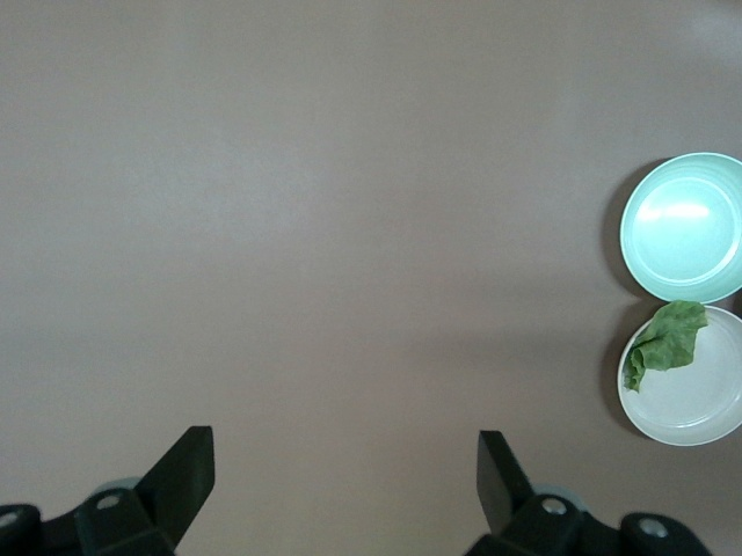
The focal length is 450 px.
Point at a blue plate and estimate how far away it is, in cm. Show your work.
Position in the image: (681, 222)
Edges: (681, 156), (681, 298)
Apparent size = 298 − 156 = 142 px
Real size ≈ 18.5 cm
Depth = focal length × real size ÷ apparent size = 450 × 18.5 ÷ 142 = 58.6 cm
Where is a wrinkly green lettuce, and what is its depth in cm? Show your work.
Position in the image: (663, 346)
Edges: (633, 390), (699, 304)
Apparent size = √((699 − 633)² + (390 − 304)²) = 108 px
Real size ≈ 14.2 cm
Depth = focal length × real size ÷ apparent size = 450 × 14.2 ÷ 108 = 59.2 cm
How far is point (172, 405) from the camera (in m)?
0.640
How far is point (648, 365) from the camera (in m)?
0.602
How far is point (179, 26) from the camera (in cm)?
58.1
